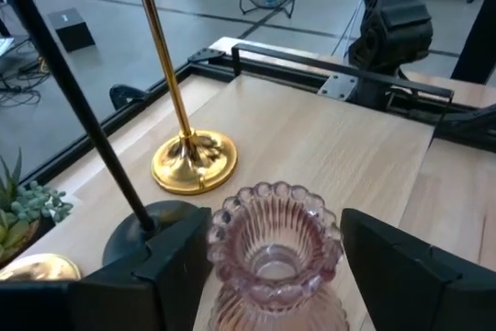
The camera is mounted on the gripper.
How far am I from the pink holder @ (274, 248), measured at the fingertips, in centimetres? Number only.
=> 1.0
